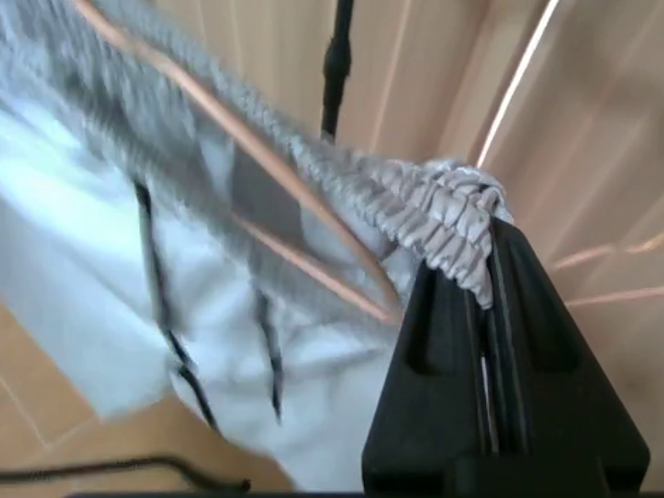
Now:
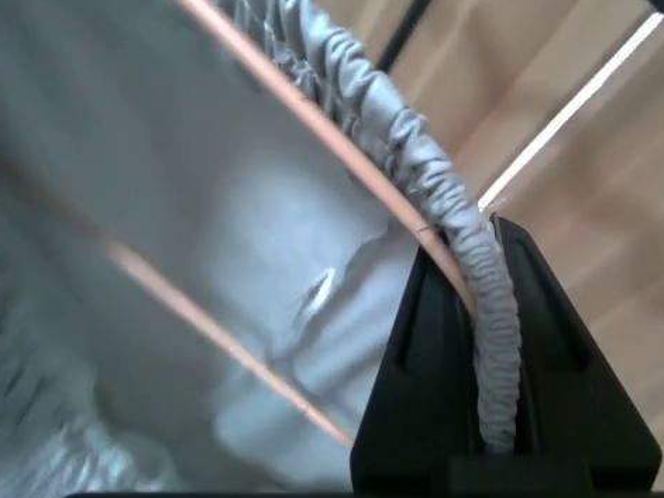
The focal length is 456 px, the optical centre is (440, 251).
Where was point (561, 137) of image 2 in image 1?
[554, 29]
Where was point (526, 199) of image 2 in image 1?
[538, 106]
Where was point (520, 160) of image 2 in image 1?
[521, 66]
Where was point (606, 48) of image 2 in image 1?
out of view
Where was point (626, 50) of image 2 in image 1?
out of view
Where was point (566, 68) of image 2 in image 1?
out of view
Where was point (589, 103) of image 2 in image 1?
out of view
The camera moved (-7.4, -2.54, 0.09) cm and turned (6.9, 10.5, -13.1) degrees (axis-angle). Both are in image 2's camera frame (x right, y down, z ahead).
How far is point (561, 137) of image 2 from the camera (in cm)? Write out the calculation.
Same point in image 1: (554, 29)
Lens distortion: small
Without the rotation = (554, 29) rotated by (-6.9, -10.5, 13.1) degrees = (503, 119)
Parallax in x = 503 - 561 = -58 px
Pixels from centre = 503 - 440 = 63 px
Depth = (focal length × move right - pixels from centre × move ahead) / parallax = (456 × (-7.4) - 63 × 0.09) / (-58) = (-3374.4 - 5.67) / (-58) = -3380.07 / (-58) = 58.3 cm
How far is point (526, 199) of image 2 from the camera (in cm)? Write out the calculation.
Same point in image 1: (538, 106)
Lens distortion: small
Without the rotation = (538, 106) rotated by (-6.9, -10.5, 13.1) degrees = (475, 182)
Parallax in x = 475 - 526 = -51 px
Pixels from centre = 475 - 440 = 35 px
Depth = (focal length × move right - pixels from centre × move ahead) / parallax = (456 × (-7.4) - 35 × 0.09) / (-51) = (-3374.4 - 3.15) / (-51) = -3377.55 / (-51) = 66.2 cm
